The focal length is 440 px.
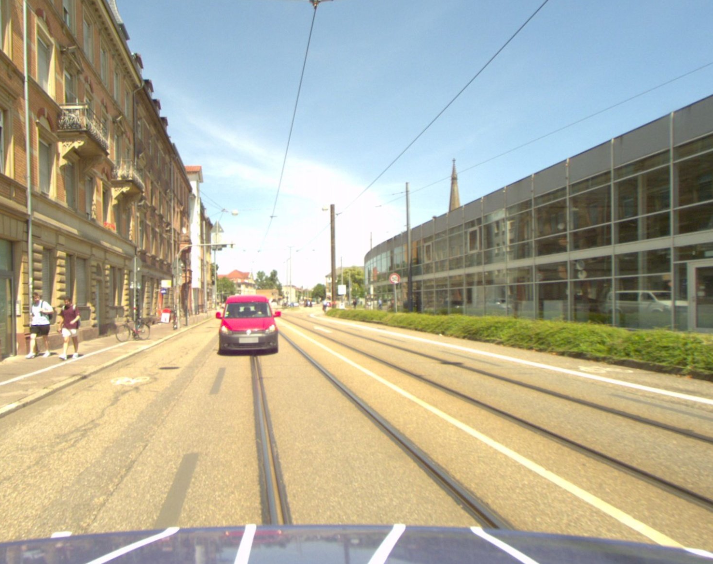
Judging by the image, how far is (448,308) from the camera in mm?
35135

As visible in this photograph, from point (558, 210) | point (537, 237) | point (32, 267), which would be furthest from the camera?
point (558, 210)

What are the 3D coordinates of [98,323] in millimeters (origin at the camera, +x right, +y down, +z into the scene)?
(-11733, 1836, 17836)

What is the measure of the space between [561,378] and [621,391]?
1272 millimetres

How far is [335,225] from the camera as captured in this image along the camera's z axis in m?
52.1

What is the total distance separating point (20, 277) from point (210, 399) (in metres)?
8.26

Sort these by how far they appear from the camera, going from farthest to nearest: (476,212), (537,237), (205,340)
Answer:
(476,212) > (537,237) > (205,340)

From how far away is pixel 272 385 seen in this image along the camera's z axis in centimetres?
861

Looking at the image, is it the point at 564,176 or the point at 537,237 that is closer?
the point at 564,176

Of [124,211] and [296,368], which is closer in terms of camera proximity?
[296,368]

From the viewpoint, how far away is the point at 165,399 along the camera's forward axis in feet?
23.3

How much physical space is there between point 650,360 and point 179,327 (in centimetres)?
2088

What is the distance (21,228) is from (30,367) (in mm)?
4171

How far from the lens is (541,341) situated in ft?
46.4

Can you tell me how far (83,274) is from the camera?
1605cm

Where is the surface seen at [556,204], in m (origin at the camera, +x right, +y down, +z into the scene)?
(8.02, -3.21, 21.49)

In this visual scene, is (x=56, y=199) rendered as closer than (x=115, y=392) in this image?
No

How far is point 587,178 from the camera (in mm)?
19950

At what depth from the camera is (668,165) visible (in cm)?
1819

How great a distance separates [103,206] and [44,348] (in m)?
9.55

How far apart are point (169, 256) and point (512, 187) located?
2558 cm

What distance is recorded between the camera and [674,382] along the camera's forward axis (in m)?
10.1

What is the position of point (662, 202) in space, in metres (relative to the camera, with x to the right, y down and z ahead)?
(14.51, -3.80, 26.46)
